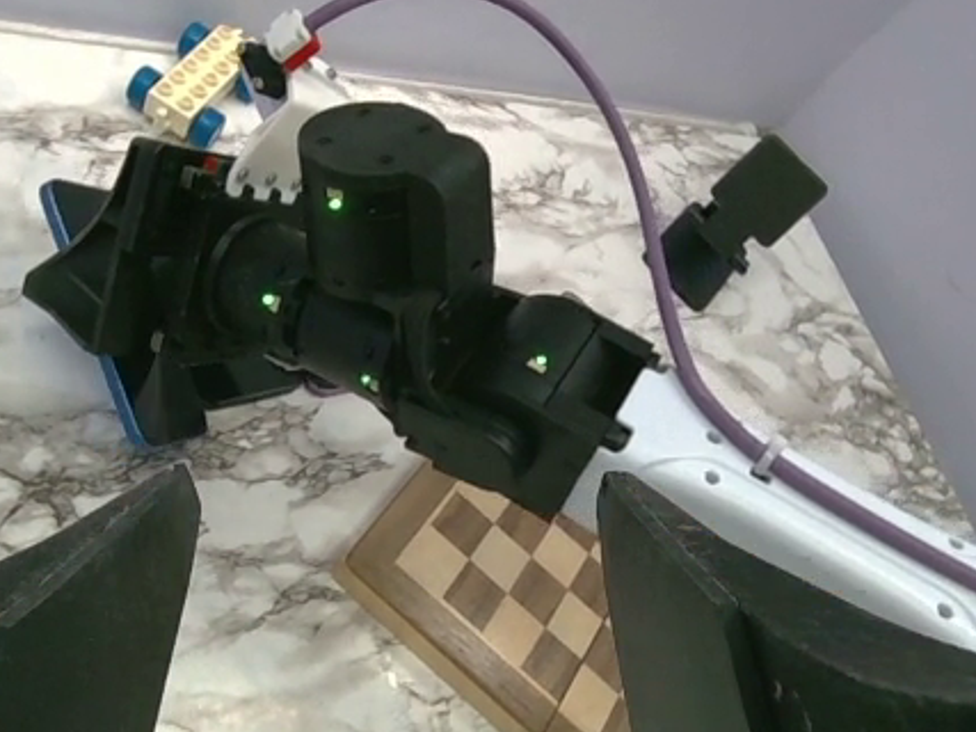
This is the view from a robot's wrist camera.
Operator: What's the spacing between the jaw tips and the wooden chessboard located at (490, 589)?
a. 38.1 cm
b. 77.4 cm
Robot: a.
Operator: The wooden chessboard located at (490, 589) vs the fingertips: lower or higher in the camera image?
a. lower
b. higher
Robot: a.
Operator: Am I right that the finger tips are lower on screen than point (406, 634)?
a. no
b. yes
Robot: a.
